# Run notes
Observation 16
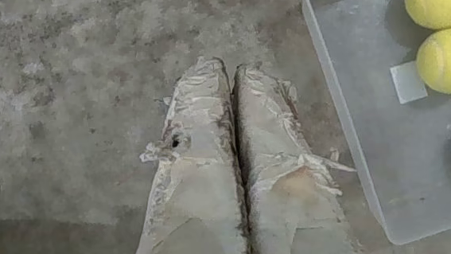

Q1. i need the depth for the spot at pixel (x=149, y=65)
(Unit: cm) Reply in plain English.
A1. I'd say 56 cm.

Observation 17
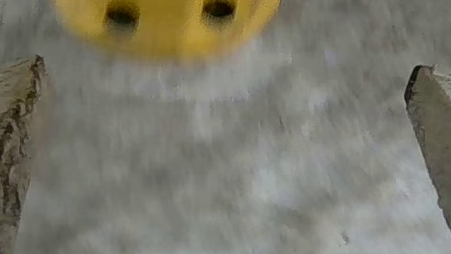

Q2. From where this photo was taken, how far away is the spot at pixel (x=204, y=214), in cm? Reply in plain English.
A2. 23 cm or so.

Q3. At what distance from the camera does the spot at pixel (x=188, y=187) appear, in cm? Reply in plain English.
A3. Roughly 22 cm from the viewpoint.

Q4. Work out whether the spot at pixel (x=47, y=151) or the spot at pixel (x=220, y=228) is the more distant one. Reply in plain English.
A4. The spot at pixel (x=220, y=228) is further away.

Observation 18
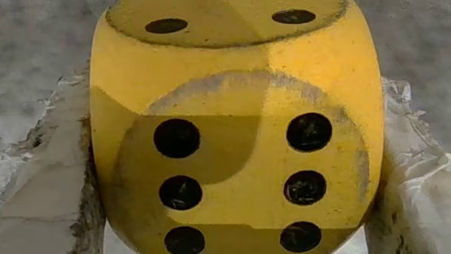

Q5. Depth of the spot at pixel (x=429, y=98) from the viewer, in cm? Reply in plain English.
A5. The camera is 16 cm from the spot at pixel (x=429, y=98).

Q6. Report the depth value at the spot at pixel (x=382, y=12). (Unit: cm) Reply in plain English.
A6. 14 cm or so.

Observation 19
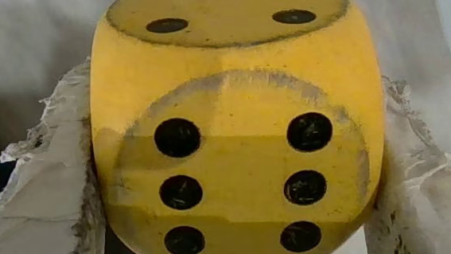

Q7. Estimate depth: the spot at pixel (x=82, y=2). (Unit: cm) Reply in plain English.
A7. 46 cm.

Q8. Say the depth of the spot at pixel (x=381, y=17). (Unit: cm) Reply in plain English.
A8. The spot at pixel (x=381, y=17) sits about 49 cm away.

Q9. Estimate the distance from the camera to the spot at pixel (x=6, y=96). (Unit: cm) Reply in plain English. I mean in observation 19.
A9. Roughly 51 cm.

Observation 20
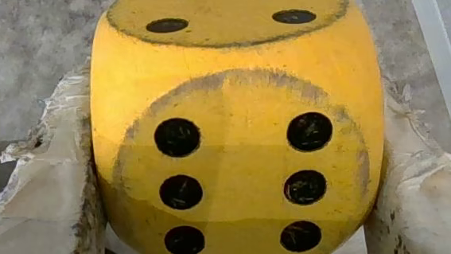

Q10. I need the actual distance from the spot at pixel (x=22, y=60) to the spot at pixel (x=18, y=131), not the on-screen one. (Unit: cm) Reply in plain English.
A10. Estimated: 8 cm.

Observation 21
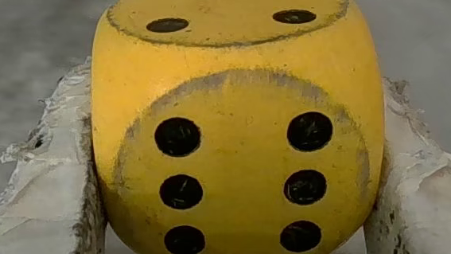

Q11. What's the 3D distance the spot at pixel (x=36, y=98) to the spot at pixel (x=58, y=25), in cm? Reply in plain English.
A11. Around 13 cm.

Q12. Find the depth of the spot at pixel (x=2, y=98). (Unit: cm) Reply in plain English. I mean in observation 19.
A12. 51 cm, roughly.

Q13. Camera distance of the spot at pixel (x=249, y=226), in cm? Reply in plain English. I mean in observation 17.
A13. Roughly 24 cm from the viewpoint.

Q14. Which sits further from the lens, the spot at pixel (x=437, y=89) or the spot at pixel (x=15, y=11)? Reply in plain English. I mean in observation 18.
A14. Probably the spot at pixel (x=437, y=89).

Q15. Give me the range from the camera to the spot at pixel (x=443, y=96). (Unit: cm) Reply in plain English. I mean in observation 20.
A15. About 54 cm.

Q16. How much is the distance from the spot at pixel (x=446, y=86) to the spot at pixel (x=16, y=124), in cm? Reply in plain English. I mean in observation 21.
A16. Close to 63 cm.

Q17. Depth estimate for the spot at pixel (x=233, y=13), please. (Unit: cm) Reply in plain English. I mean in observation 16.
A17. Its depth is about 56 cm.

